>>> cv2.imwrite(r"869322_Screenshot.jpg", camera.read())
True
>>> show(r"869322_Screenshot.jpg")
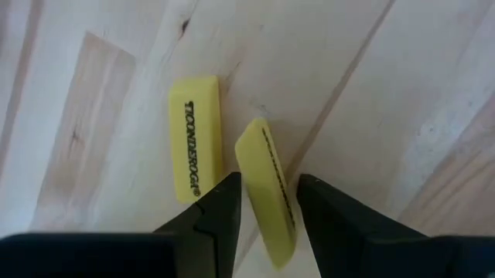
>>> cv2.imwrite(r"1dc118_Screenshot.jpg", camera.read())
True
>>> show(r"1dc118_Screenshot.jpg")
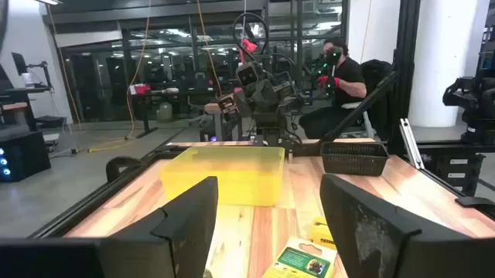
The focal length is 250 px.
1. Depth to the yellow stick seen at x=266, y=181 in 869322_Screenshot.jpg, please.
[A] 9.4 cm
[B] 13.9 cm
A
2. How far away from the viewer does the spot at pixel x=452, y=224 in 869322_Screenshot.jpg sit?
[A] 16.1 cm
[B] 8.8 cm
B
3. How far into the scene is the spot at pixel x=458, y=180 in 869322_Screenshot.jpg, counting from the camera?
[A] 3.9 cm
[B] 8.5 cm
B
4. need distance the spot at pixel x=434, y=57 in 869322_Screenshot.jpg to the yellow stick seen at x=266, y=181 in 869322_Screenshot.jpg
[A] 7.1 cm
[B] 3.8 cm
A
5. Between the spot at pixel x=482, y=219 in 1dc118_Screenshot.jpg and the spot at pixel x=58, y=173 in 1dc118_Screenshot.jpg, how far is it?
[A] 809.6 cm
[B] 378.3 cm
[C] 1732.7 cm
B
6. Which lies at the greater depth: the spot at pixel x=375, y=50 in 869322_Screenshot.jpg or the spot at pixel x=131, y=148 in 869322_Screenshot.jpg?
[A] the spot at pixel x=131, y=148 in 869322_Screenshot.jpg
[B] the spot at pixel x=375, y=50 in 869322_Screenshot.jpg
A
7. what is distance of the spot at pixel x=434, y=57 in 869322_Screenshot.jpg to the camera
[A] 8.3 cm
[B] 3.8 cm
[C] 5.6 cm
A
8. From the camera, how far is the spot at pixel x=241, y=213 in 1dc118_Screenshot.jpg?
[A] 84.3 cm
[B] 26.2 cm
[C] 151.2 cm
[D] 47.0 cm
D
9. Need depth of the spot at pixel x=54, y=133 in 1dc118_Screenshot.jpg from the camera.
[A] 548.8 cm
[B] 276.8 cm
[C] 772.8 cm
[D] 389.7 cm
D
